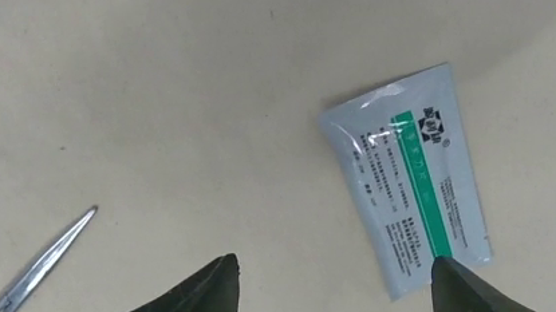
**Question:** How far must the fingertips go to be at the white pouch at (398, 137)? Roughly is fine.
**Answer:** 7 centimeters.

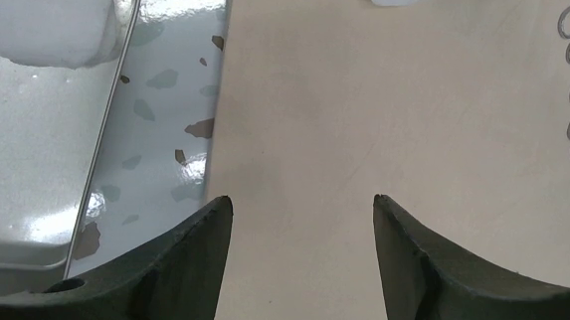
**Question:** How far must the fingertips go to be at the small silver rectangular metal tray at (54, 108)? Roughly is fine.
**Answer:** 14 centimeters.

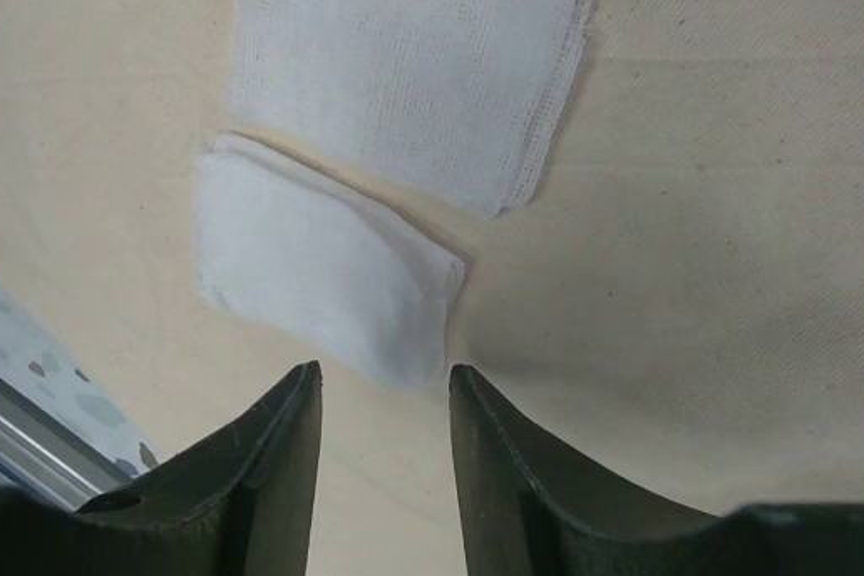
**Question:** How far must the fingertips go to be at the white gauze square at (404, 39)? Roughly is fine.
**Answer:** 7 centimeters.

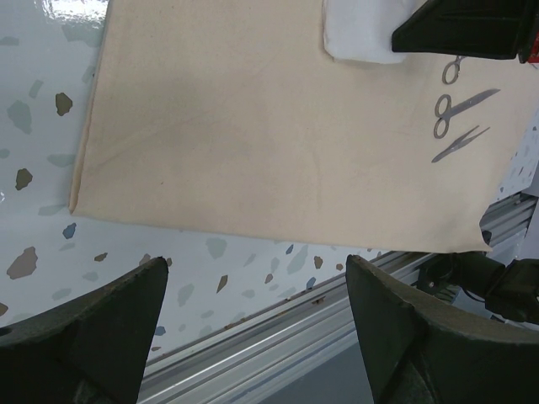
**Question:** How far must the fingertips go to be at the wrap sheet at (227, 126)? Roughly is fine.
**Answer:** 13 centimeters.

